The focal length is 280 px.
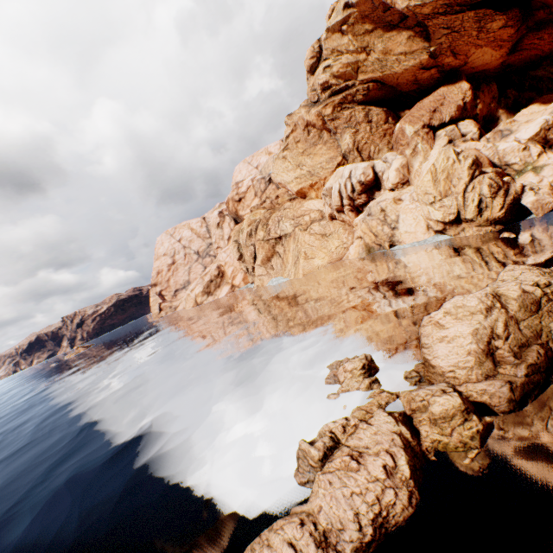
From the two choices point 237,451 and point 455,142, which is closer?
point 237,451

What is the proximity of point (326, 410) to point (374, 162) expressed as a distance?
40869 millimetres

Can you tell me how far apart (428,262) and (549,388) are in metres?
17.5

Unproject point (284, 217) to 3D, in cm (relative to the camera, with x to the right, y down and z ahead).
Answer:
(167, -1203, 5619)

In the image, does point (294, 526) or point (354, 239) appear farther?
point (354, 239)

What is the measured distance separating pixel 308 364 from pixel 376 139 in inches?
1635

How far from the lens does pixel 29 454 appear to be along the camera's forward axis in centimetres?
2006

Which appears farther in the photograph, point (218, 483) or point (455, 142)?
point (455, 142)

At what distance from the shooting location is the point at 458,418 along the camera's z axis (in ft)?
23.4

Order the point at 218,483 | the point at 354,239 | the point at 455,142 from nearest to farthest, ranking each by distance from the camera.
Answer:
the point at 218,483, the point at 455,142, the point at 354,239

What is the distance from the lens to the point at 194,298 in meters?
72.9

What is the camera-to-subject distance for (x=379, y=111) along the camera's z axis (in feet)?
136

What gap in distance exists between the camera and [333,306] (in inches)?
915

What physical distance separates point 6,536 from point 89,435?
6.90 metres

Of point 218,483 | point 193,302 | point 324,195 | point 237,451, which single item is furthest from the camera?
point 193,302

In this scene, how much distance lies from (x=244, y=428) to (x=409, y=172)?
35.6m

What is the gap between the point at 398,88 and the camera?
40.3 meters

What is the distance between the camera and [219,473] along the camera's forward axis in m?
10.1

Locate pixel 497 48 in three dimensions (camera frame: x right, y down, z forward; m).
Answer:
(24.05, -24.81, 30.12)

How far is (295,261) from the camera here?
161 ft

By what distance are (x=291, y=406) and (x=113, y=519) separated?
24.8 feet

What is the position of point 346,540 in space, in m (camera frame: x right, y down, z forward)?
(1.49, 5.66, 5.93)

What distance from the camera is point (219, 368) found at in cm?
2055
